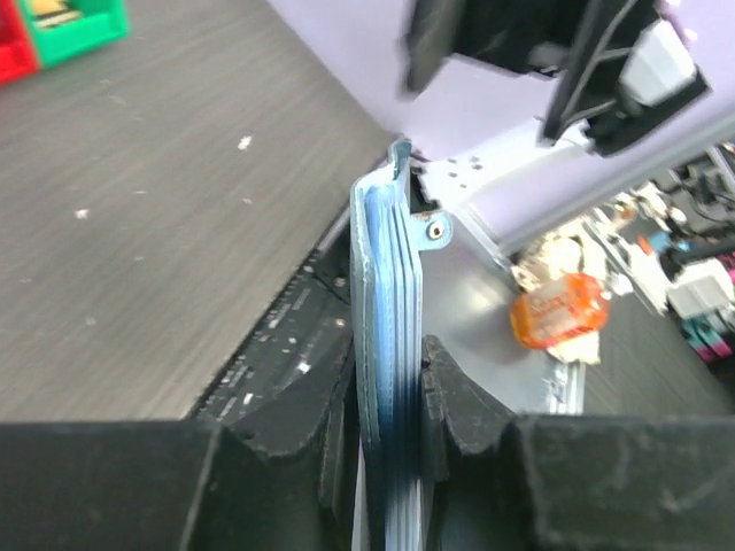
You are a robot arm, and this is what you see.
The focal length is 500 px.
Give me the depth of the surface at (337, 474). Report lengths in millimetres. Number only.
90
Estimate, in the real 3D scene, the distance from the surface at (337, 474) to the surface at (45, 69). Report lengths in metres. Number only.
0.577
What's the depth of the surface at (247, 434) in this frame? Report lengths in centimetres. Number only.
7.6
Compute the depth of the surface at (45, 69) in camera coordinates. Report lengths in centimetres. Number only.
50.9
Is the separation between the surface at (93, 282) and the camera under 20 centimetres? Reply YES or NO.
NO
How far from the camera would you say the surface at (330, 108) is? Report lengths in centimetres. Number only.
80.2
